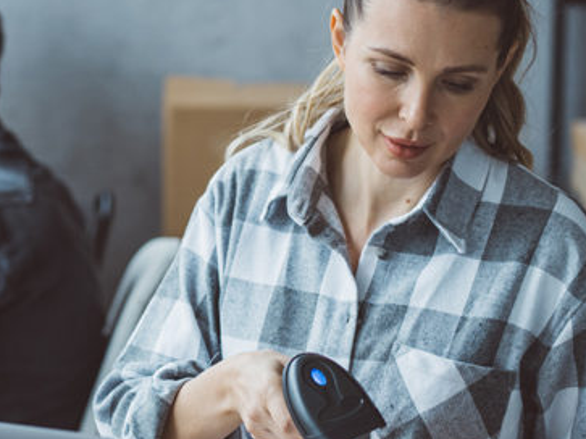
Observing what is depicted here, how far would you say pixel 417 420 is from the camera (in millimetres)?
1852

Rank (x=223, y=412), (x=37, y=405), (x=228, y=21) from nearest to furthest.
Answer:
(x=223, y=412), (x=37, y=405), (x=228, y=21)

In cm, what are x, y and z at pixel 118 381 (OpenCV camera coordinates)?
(-19, 18, 191)

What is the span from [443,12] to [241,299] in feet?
1.27

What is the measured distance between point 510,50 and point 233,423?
19.4 inches

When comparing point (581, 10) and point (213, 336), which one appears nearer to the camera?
point (213, 336)

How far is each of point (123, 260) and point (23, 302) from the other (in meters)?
2.25

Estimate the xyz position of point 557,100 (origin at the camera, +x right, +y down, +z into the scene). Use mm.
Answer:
(714, -320, 4851)

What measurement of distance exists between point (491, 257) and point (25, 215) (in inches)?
46.6

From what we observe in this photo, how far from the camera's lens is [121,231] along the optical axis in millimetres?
5088

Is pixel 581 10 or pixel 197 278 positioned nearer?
pixel 197 278

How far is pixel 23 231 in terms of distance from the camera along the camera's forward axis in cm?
285

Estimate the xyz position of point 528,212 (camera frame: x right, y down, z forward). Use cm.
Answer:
(25, -1, 189)

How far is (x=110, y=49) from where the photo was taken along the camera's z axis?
5.00m

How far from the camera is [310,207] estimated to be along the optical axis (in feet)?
6.27

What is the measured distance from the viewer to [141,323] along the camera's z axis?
1.97 m

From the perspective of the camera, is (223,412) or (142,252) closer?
(223,412)

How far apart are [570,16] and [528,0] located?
334 centimetres

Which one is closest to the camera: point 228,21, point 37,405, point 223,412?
point 223,412

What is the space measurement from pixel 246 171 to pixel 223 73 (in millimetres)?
3109

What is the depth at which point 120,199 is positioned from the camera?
5.07 metres

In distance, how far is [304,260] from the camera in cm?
191

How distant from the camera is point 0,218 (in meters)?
2.84
